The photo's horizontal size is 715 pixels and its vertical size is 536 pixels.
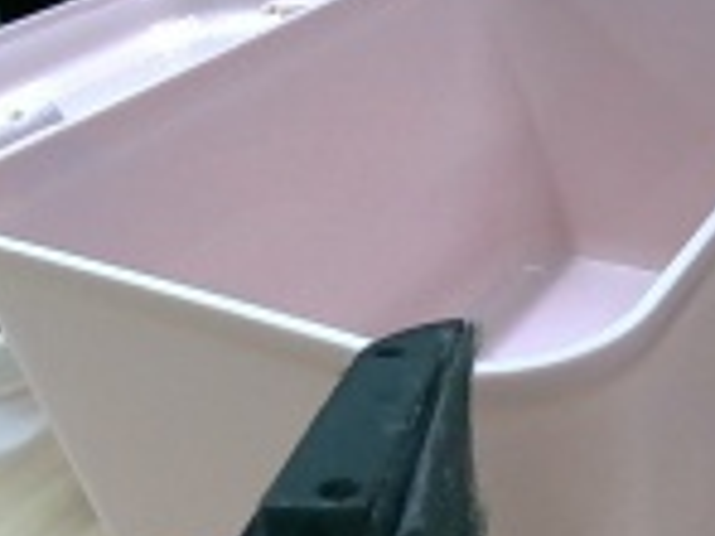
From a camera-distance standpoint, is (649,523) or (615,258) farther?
(615,258)

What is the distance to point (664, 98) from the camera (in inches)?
13.67

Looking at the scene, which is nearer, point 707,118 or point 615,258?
point 707,118

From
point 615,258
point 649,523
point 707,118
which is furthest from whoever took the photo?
point 615,258

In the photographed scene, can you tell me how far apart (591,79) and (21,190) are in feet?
0.636

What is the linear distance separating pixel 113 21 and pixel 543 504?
13.71 inches

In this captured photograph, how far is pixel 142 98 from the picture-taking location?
10.90 inches

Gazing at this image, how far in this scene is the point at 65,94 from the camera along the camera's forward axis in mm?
422

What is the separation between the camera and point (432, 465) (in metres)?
0.087

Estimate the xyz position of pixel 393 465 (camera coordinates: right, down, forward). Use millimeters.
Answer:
(3, 15, 80)

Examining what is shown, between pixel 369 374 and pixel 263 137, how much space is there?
0.217m

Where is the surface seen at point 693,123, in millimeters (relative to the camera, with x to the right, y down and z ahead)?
(113, -50, 344)

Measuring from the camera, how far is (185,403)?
0.661 feet

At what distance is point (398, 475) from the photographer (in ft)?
0.260

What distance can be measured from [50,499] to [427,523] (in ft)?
0.941

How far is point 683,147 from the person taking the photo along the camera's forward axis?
351 mm

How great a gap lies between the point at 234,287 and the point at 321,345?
148 millimetres

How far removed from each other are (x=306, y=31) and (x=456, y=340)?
22.0 cm

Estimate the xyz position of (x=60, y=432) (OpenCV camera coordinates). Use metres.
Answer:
(-0.062, 0.036, 0.249)

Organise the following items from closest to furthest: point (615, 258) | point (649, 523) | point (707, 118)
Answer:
point (649, 523), point (707, 118), point (615, 258)

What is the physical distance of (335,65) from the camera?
32.2 centimetres

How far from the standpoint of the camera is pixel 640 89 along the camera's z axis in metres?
0.353
